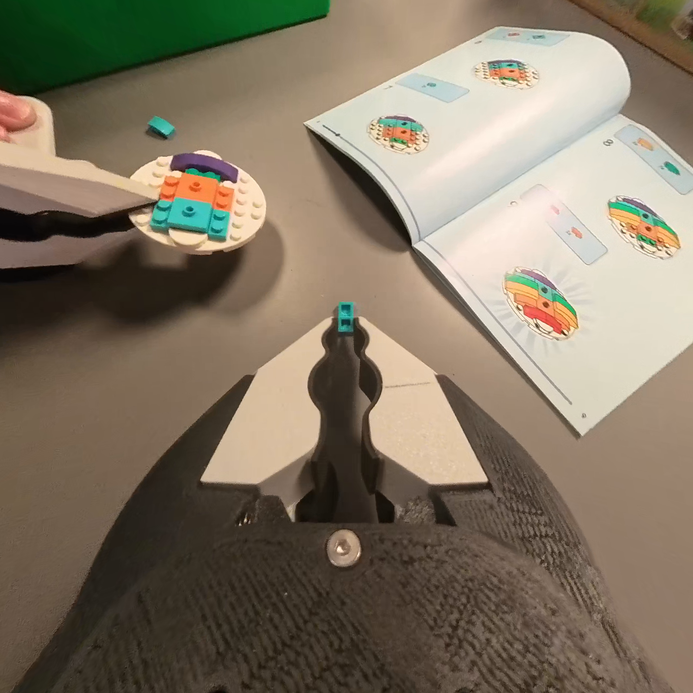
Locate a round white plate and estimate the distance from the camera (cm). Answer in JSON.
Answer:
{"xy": [247, 210], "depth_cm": 15.0}

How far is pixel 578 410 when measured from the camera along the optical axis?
13.9 centimetres

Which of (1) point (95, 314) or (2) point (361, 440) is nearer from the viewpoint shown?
(2) point (361, 440)

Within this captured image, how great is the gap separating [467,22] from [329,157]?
0.167 metres

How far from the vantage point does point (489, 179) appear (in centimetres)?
16.9

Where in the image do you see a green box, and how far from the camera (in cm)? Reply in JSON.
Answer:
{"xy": [150, 34], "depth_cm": 20.2}

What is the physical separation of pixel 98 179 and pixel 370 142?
0.137 m

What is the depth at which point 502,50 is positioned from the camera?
194 millimetres

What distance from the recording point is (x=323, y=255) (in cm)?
16.9

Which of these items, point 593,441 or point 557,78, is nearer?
point 593,441

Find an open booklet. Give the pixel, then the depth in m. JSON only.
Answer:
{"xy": [525, 210], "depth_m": 0.170}

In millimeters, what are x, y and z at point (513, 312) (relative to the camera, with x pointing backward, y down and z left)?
(-153, -18, -88)

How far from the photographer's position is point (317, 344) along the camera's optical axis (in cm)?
11.1

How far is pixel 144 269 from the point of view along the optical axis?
0.169m

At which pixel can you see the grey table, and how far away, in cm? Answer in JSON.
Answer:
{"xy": [112, 375], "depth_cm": 15.2}

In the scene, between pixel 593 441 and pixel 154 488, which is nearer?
pixel 154 488

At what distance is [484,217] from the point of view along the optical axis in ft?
0.554

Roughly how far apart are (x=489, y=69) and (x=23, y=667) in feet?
1.254

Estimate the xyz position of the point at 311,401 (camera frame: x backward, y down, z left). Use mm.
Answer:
(-86, 16, 10)

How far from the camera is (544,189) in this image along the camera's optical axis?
17.3cm

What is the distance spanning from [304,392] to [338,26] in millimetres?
296

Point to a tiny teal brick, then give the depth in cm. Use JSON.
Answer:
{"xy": [345, 317], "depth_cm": 14.9}
